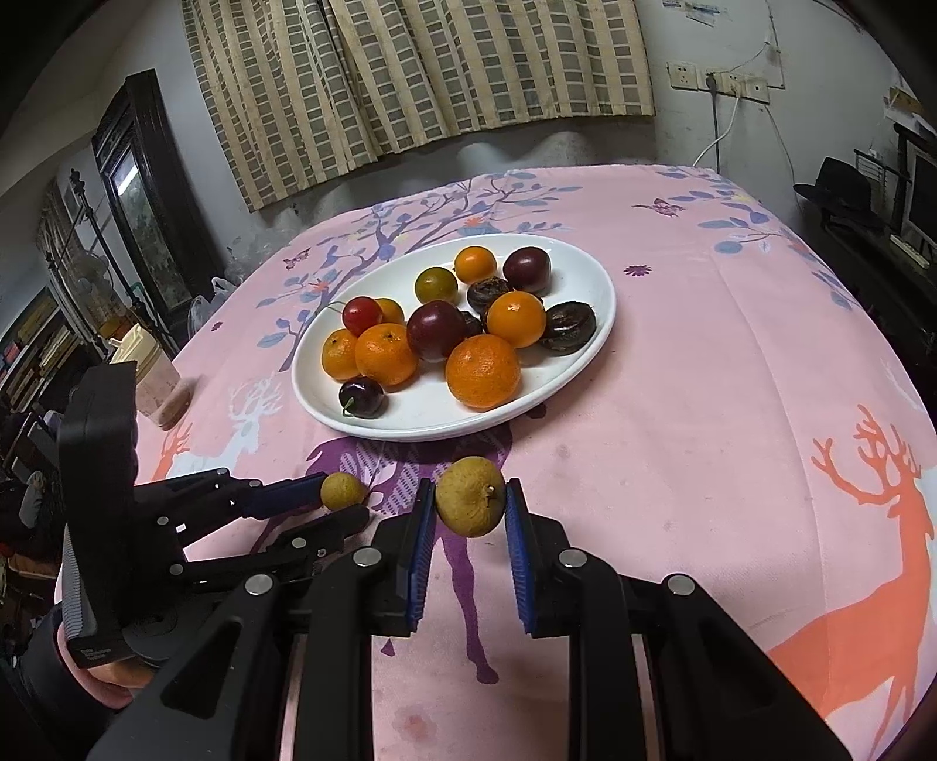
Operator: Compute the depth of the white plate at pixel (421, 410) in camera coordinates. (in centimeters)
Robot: Looks like 23.2 cm.
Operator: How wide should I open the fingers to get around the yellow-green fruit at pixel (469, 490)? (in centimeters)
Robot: Best guess: 2.2 cm.
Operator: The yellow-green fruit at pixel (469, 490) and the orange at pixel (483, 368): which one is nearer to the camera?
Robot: The closer one is the yellow-green fruit.
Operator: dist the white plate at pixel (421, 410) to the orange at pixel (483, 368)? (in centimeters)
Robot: Just about 5.7 cm.
